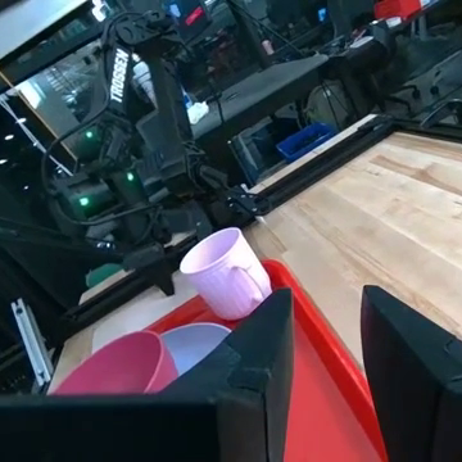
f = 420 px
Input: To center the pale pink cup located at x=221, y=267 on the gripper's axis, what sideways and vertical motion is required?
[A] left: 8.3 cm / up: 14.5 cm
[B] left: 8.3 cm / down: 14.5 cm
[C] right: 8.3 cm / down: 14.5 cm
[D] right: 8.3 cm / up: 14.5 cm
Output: [B]
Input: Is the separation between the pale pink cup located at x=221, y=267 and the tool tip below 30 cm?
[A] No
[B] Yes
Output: [A]
